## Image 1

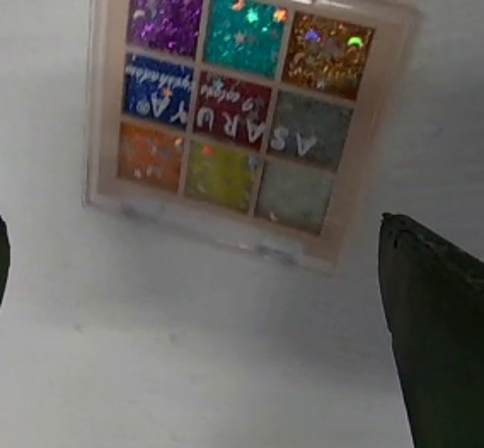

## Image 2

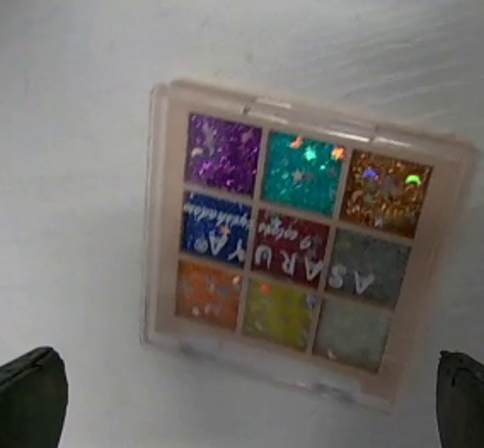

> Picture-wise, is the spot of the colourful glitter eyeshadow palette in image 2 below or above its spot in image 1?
Below
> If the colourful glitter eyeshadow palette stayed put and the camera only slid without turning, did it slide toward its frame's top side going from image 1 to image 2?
Yes
